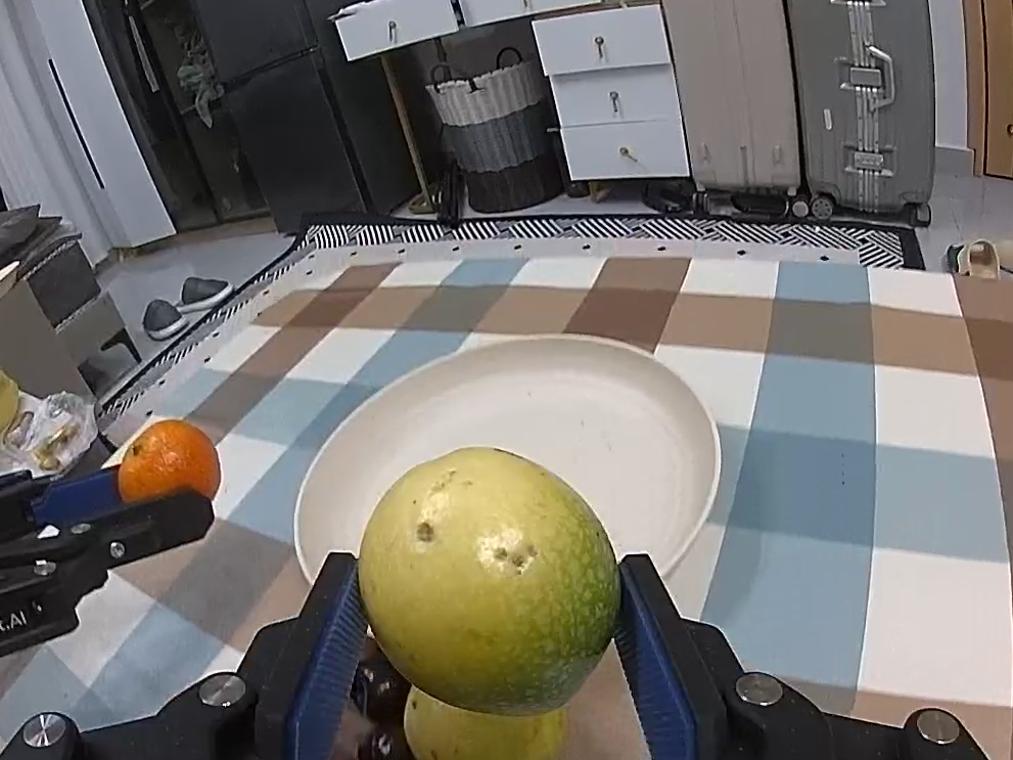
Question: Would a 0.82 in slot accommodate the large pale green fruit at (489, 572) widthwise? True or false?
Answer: false

